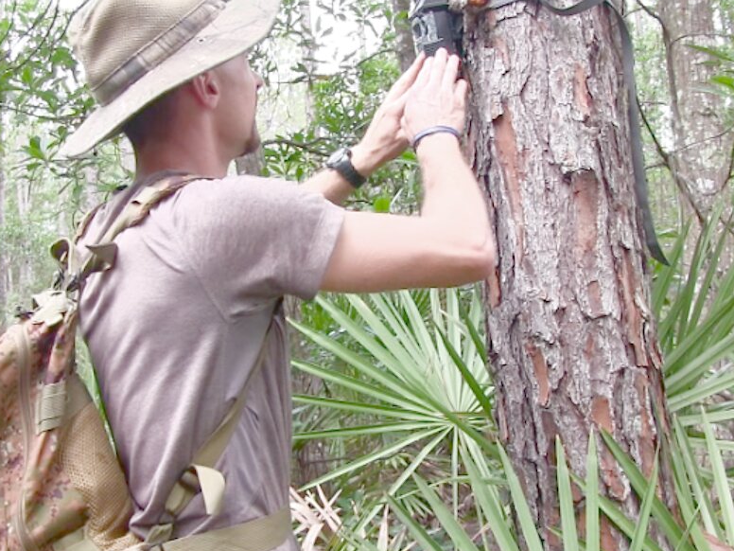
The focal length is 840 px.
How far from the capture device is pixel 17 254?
24.9 meters

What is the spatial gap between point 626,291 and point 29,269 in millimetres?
31369

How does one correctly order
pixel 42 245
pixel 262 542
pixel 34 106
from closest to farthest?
1. pixel 262 542
2. pixel 34 106
3. pixel 42 245

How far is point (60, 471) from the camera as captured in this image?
1.34m

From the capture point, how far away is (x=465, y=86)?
1.71 meters

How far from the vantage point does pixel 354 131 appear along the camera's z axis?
5.12m

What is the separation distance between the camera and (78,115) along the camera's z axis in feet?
15.4

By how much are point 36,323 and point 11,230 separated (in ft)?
80.6

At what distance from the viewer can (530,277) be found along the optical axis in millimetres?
1839

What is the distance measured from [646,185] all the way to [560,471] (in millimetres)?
746

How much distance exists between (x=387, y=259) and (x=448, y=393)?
117 cm

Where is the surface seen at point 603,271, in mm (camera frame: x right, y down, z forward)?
(511, -9, 1807)

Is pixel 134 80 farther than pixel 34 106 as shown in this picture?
No

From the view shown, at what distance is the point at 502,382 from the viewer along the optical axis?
6.31 feet

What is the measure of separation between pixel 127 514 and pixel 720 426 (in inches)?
130

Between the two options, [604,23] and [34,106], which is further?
[34,106]

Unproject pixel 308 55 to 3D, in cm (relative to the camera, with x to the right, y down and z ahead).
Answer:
(-42, -159, 609)

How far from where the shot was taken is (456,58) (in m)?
1.76

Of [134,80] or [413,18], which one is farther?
[413,18]

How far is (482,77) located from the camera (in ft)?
6.14

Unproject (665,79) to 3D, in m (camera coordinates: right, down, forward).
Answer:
(4.50, -2.95, 12.64)

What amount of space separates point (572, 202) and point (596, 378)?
382 millimetres

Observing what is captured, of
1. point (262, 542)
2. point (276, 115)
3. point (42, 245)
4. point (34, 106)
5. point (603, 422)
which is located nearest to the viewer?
point (262, 542)
